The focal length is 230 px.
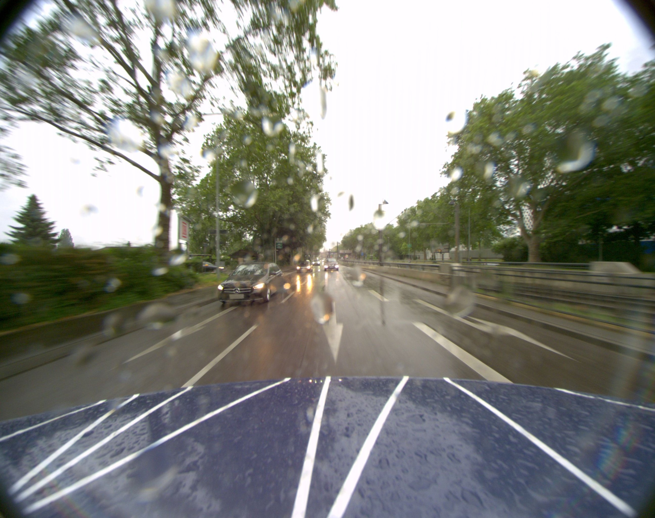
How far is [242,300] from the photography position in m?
7.99

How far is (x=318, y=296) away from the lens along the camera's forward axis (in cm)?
1043

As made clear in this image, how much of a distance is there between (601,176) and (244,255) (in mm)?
48942

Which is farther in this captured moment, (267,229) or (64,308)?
(267,229)

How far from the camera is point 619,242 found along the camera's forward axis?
2852 cm

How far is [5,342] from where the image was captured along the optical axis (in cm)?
487

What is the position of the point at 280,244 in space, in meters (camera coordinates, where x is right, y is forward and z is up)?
(-7.99, 37.78, 2.81)

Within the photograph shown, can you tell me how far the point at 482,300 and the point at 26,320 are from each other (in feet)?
43.0

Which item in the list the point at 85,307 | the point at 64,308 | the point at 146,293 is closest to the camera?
the point at 64,308

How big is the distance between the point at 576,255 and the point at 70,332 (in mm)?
49046

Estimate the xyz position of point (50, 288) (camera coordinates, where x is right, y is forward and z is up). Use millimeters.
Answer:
(-7626, 6313, -730)

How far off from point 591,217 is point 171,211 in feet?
130

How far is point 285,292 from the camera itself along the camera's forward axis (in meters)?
12.2

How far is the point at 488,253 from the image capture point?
2839 inches

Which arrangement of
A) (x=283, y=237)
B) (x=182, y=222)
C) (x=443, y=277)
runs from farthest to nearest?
(x=283, y=237) → (x=182, y=222) → (x=443, y=277)

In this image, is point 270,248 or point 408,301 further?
point 270,248

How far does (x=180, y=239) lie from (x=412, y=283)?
2012 cm

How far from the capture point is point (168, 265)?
1158 cm

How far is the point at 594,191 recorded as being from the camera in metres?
24.4

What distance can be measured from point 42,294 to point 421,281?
48.8ft

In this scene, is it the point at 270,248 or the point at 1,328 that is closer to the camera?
the point at 1,328

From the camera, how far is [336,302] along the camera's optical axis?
895 centimetres

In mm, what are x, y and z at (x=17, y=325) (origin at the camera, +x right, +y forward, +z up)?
(-7203, 5319, -1471)
